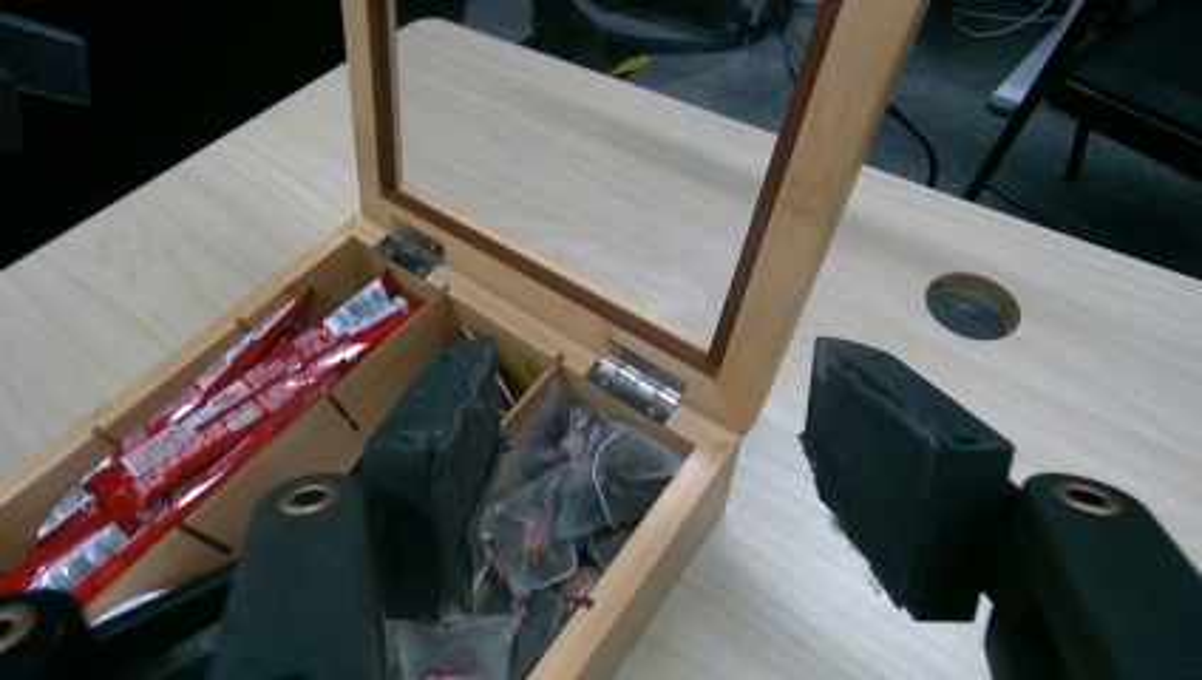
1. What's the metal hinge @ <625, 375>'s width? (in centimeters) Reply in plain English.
Roughly 1.8 centimetres.
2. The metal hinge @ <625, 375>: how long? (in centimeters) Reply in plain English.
Around 3.8 centimetres long.
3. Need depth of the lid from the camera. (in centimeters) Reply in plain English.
I'd estimate 23.1 centimetres.
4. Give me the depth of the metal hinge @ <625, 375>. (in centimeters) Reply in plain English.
25.1 centimetres from the camera.
